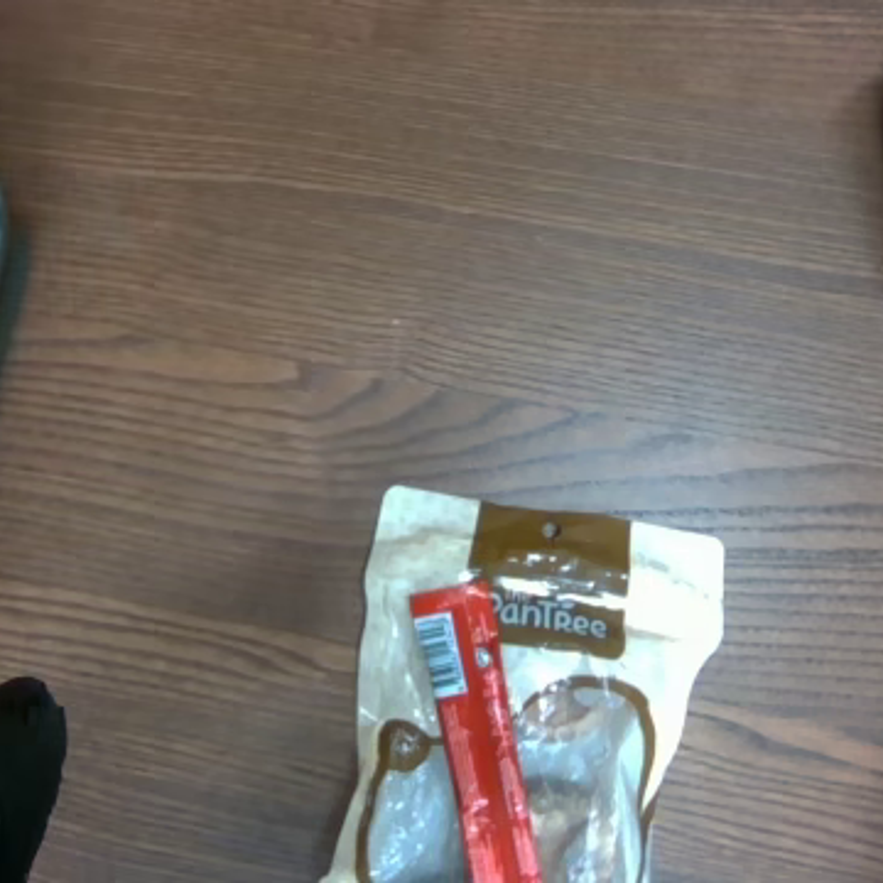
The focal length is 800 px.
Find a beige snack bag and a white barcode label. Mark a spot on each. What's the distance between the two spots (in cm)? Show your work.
Beige snack bag: pixel (607, 584), depth ~ 34.6 cm
White barcode label: pixel (432, 626), depth ~ 32.7 cm
Gap in the image plane ~ 7.6 cm
Depth gap = 34.6 - 32.7 = 1.9 cm
Total distance = sqrt(gap in the image plane**2 + depth gap**2) = sqrt(7.6**2 + 1.9**2) = 7.8 cm
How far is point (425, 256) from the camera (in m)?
0.39
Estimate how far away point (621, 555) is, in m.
0.35
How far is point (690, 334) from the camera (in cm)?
38.3
